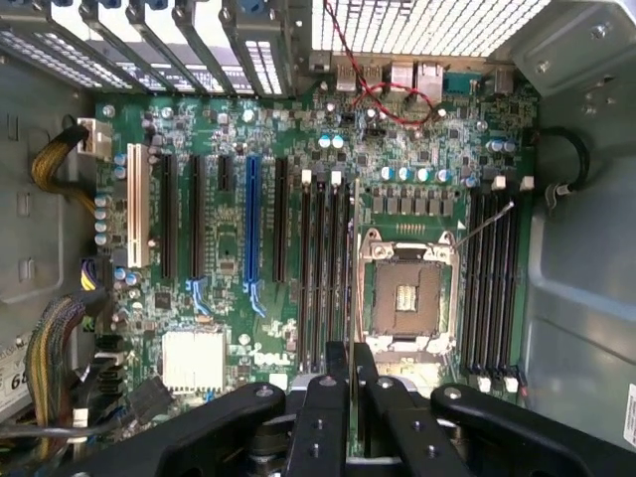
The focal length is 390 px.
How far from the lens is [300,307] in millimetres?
291

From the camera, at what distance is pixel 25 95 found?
223 millimetres

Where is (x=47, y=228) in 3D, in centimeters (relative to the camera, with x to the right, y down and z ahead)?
(-17.1, -1.0, 24.5)

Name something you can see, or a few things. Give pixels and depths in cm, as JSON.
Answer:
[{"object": "empty CPU socket", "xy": [408, 292], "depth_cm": 29.3}, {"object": "ram", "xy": [354, 363], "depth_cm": 13.7}]

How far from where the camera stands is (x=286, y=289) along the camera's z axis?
0.294 meters

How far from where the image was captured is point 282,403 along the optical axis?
0.102m

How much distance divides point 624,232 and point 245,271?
0.757 ft

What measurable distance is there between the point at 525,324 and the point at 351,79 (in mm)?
222

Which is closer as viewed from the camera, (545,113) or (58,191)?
(58,191)

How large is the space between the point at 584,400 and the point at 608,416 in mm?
19

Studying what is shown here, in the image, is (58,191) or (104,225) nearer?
(58,191)

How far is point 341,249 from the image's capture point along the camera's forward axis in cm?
28.9

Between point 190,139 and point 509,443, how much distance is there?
26.7cm

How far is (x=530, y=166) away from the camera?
0.950 ft

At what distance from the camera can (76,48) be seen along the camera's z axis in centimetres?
20.0

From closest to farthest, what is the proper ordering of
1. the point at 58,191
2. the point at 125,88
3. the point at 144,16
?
the point at 144,16
the point at 58,191
the point at 125,88

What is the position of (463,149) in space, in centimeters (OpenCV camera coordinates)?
(10.8, -6.9, 28.7)

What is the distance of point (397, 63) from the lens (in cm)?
25.4
